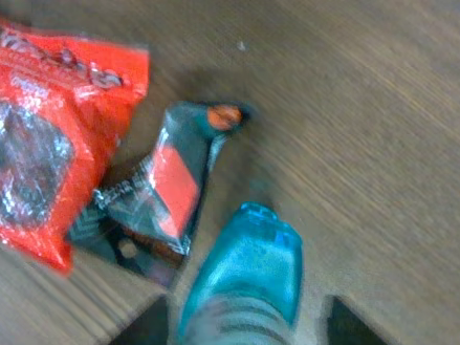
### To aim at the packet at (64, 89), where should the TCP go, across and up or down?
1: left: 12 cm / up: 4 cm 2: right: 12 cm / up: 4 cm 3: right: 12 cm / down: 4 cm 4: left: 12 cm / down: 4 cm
1

